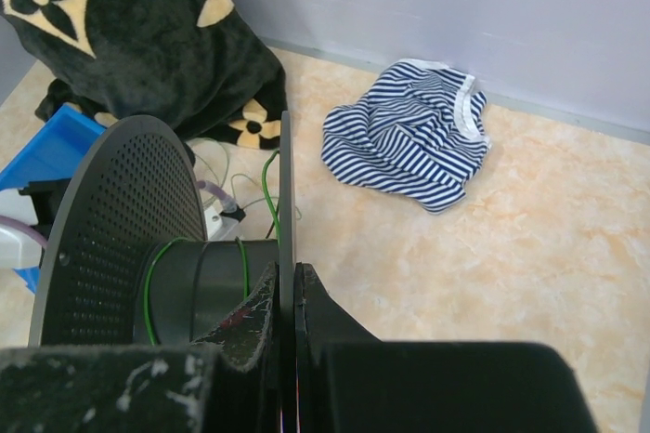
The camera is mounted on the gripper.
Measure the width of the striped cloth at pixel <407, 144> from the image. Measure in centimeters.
21.6
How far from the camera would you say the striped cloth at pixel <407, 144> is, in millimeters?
552
